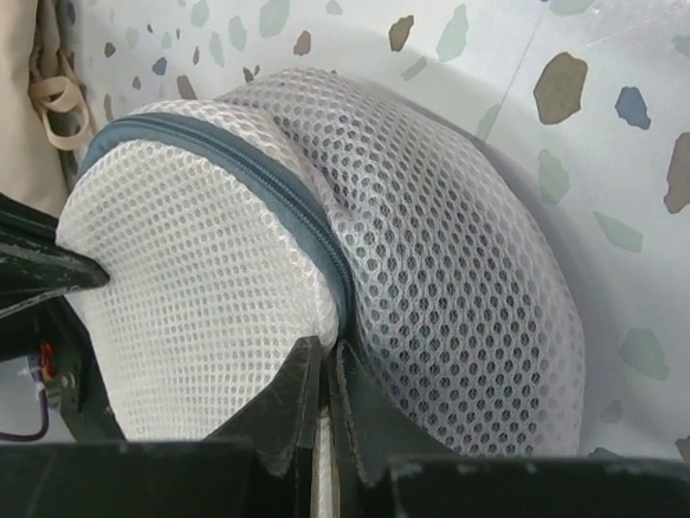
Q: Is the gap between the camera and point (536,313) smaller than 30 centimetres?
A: Yes.
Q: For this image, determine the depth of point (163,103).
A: 16.7 centimetres.
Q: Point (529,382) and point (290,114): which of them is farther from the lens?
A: Point (290,114).
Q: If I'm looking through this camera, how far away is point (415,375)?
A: 13.2 centimetres.
